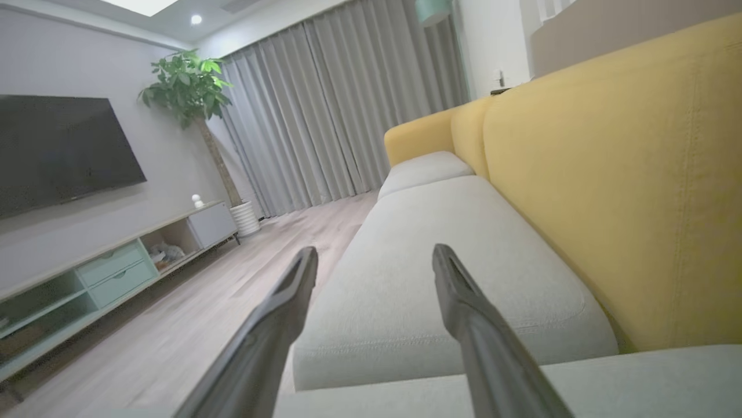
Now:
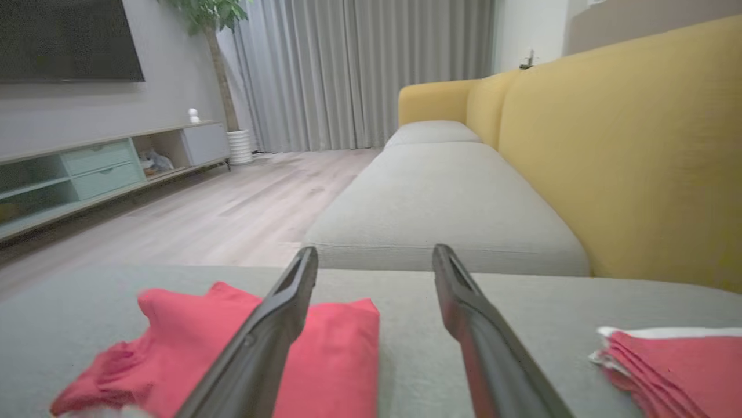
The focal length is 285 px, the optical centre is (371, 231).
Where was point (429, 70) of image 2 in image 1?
[409, 106]
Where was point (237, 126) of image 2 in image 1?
[240, 200]
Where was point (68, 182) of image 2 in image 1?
[85, 294]
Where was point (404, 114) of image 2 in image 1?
[393, 155]
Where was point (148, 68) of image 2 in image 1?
[147, 169]
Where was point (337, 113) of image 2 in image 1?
[331, 166]
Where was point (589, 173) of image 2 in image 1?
[583, 210]
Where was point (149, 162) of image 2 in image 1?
[161, 255]
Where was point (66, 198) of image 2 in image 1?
[85, 310]
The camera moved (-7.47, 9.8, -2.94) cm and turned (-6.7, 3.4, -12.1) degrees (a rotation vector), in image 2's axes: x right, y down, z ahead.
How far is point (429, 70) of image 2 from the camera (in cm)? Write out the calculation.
Same point in image 1: (409, 106)
Lens distortion: small
Corrected for the turn = (409, 106) rotated by (6.7, -3.4, 12.1) degrees = (424, 75)
Disparity in x = 424 - 429 = -5 px, too small to triangulate
Estimated depth ≈ 315.3 cm
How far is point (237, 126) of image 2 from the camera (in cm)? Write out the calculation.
Same point in image 1: (240, 200)
Lens distortion: small
Corrected for the turn = (240, 200) rotated by (6.7, -3.4, 12.1) degrees = (229, 134)
Disparity in x = 229 - 237 = -8 px, too small to triangulate
Estimated depth ≈ 314.5 cm
